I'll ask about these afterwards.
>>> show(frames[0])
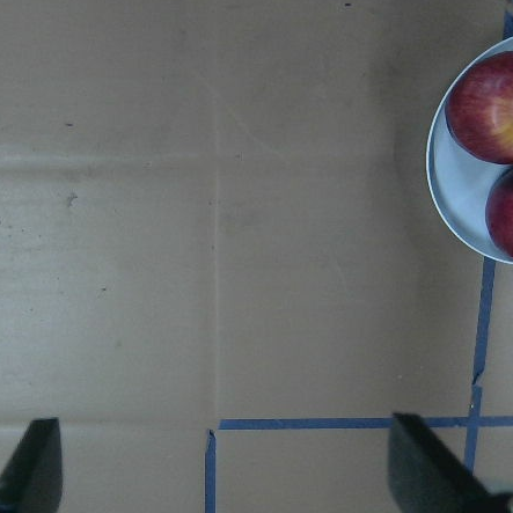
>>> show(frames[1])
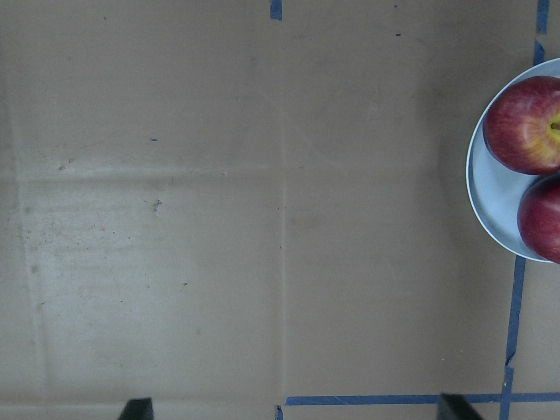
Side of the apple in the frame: right.
